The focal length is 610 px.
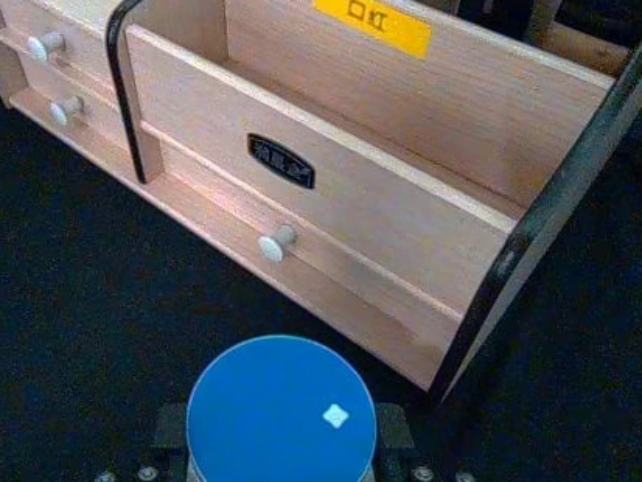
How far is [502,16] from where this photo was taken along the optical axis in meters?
0.22

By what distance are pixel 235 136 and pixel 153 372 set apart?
0.322 ft

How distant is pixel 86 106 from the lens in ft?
0.96

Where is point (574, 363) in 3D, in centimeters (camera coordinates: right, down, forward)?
(9.8, 4.8, 25.1)

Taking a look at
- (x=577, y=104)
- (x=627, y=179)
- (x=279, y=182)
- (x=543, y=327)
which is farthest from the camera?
(x=627, y=179)

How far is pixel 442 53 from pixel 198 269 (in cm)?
13.4

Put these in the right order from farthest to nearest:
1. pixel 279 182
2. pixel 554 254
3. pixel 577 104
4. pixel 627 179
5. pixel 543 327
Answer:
1. pixel 627 179
2. pixel 554 254
3. pixel 543 327
4. pixel 279 182
5. pixel 577 104

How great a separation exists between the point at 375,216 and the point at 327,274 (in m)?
0.06

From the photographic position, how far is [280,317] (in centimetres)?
25.7

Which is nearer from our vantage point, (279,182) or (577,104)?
(577,104)

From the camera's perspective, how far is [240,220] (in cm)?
27.4

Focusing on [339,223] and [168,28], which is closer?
[339,223]

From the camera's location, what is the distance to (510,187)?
0.24 metres

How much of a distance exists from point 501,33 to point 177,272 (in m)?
0.16

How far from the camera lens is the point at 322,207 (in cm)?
22.0

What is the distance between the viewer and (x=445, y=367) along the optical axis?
20.9 cm

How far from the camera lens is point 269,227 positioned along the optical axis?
0.26m

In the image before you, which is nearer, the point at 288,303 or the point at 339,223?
the point at 339,223

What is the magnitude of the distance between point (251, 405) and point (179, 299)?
0.394ft

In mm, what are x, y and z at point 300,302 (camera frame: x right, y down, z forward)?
(-9, 25, 255)

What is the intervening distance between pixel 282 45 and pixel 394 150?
0.216 ft

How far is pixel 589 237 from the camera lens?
29.1 centimetres

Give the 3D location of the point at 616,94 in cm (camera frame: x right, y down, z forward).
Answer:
(8.4, -4.2, 18.4)
